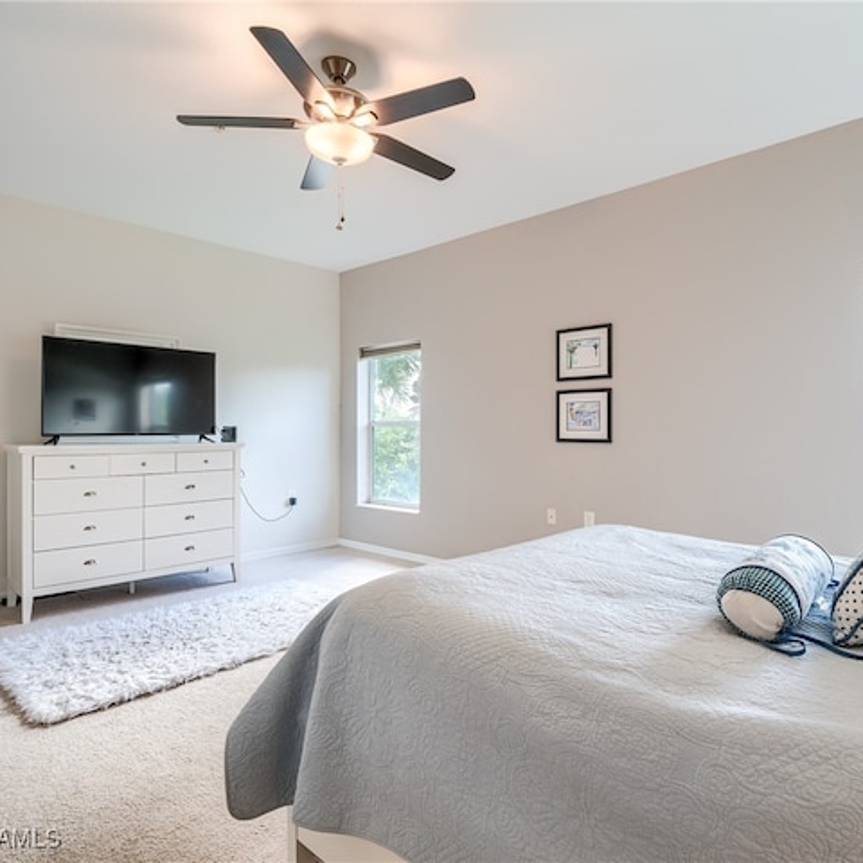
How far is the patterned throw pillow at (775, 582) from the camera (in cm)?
109.8
